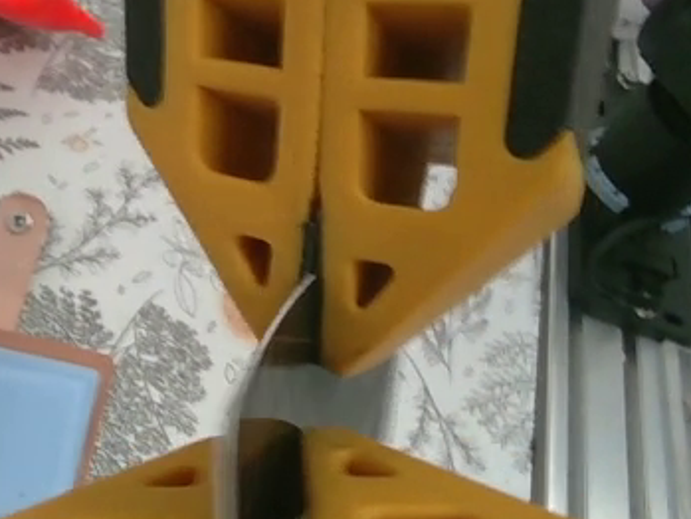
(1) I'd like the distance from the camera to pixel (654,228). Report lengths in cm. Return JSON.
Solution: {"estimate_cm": 44}
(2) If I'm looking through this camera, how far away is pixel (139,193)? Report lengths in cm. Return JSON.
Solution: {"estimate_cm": 36}
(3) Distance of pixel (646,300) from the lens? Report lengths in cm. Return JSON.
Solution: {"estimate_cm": 42}
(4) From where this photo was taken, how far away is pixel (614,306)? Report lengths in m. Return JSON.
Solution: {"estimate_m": 0.41}
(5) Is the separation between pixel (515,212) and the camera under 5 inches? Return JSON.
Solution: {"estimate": true}
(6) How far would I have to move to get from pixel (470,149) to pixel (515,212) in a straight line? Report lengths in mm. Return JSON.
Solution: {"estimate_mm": 8}
